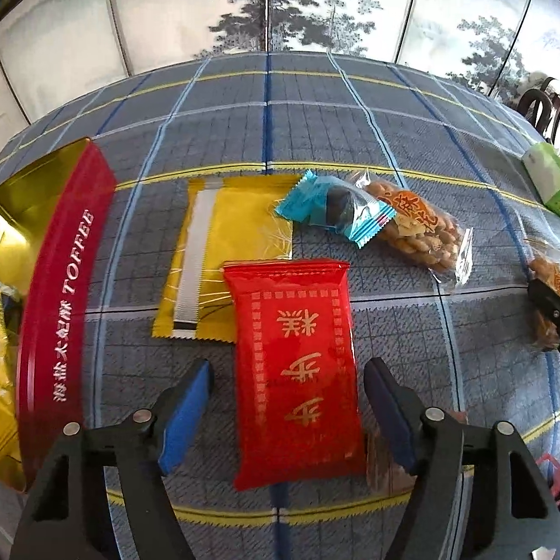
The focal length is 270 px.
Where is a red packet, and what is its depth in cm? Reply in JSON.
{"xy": [297, 397], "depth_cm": 10.3}
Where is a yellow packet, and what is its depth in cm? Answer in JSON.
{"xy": [232, 222], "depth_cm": 13.1}
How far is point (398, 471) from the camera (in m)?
0.086
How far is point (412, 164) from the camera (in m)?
0.188
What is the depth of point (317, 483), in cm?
10.1
